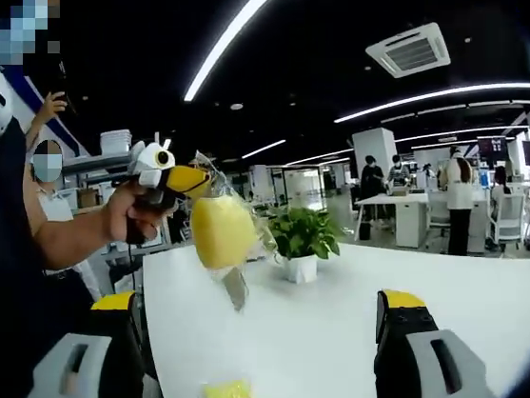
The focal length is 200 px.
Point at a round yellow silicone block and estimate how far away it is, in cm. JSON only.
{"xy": [224, 231], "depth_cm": 17.8}
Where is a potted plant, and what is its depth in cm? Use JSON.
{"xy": [306, 233], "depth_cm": 75.7}
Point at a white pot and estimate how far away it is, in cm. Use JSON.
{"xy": [300, 269], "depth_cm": 78.7}
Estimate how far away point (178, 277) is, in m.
1.03
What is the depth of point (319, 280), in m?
0.80
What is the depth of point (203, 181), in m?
0.21
